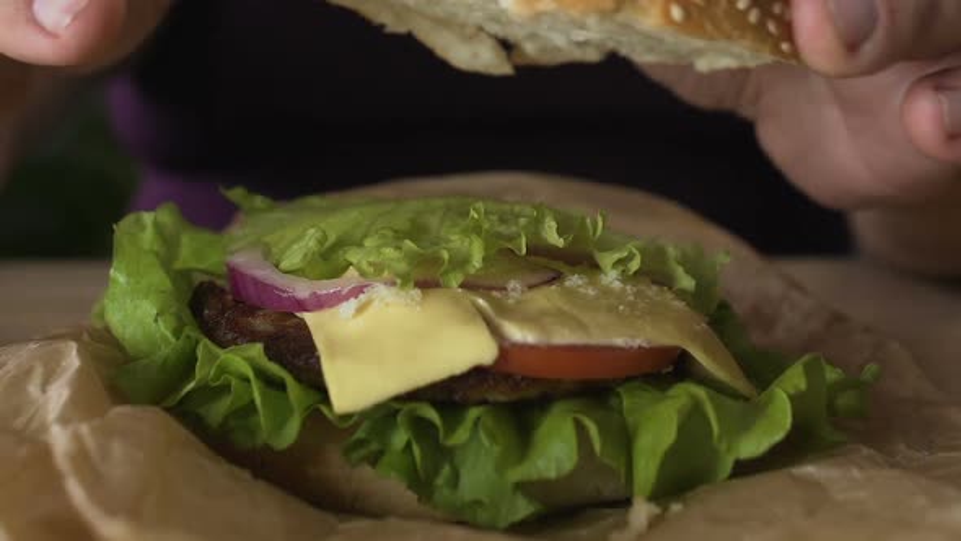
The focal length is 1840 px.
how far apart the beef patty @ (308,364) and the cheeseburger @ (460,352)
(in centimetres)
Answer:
approx. 3.4 cm
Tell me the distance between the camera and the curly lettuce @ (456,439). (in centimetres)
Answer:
approx. 37.3 cm
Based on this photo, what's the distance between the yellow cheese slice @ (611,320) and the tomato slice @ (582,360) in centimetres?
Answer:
approx. 1.2 cm
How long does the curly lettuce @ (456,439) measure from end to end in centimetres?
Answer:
approx. 16.2 cm
